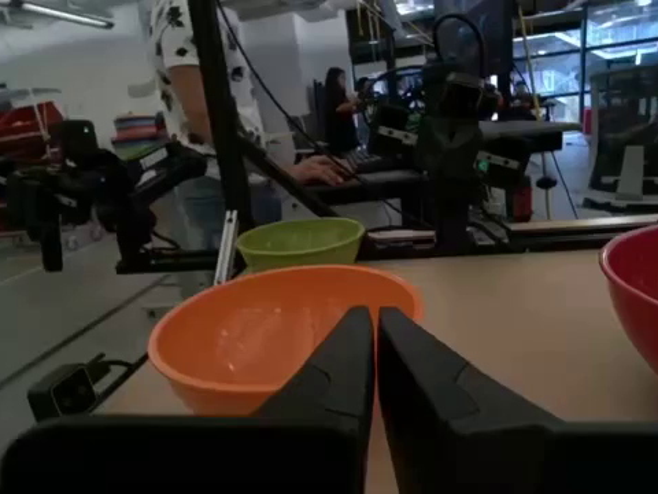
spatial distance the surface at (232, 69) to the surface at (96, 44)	4.548 m
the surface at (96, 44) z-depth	4.434 m
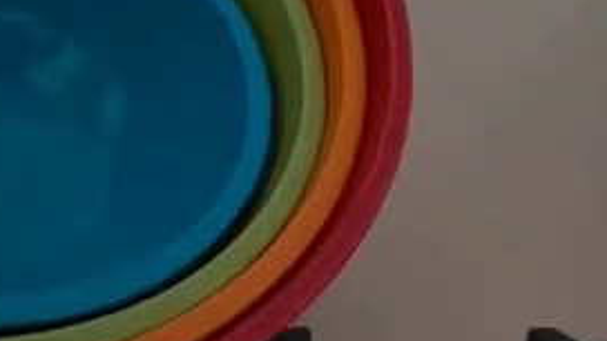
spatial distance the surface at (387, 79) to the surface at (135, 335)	0.104 m
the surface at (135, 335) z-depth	0.170 m
